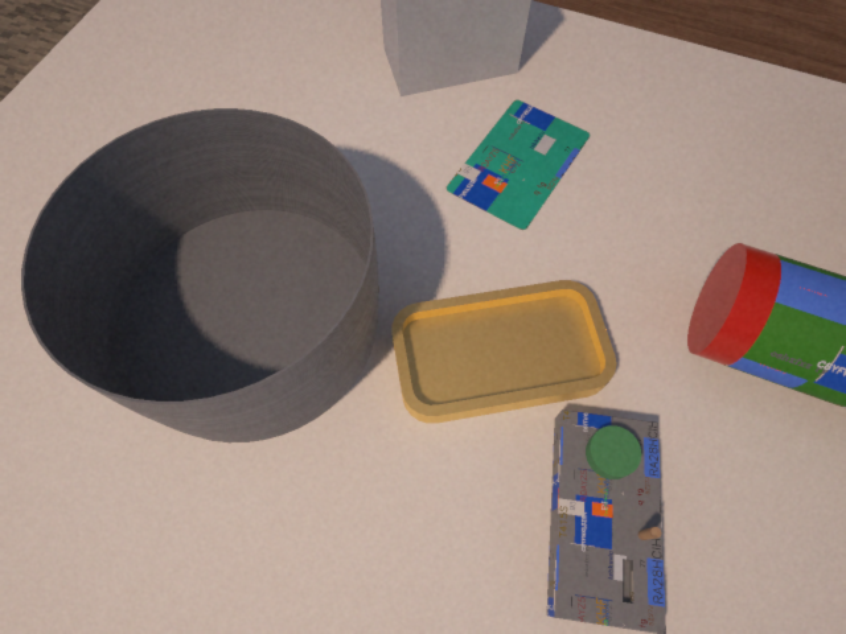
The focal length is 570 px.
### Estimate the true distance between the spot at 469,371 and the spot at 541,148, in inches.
6.1 inches

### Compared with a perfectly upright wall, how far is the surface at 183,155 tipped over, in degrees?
1 degree

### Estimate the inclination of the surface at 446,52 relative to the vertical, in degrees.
0 degrees

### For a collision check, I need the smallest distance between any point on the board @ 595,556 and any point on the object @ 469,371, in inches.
0.3 inches

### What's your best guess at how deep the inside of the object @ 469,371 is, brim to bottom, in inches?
0.3 inches

